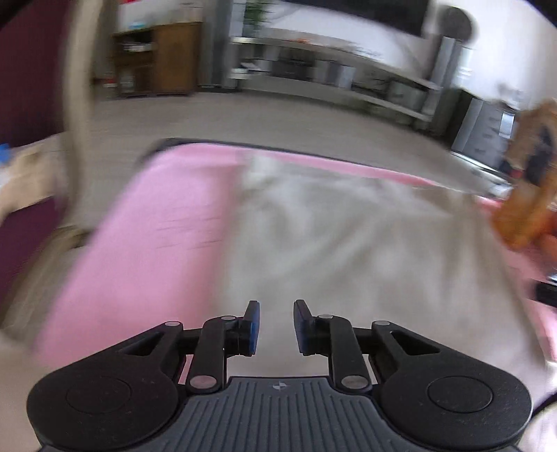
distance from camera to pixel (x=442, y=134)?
1.864 m.

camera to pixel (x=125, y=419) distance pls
0.041 m.

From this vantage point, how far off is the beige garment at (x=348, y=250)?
0.252 m.

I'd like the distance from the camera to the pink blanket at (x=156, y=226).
0.242 m.

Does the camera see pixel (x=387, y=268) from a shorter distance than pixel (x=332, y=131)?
Yes.

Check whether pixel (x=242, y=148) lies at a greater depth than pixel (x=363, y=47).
No.

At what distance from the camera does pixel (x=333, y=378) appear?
0.063 m.

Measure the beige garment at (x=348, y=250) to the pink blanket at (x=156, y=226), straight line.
0.195 m.

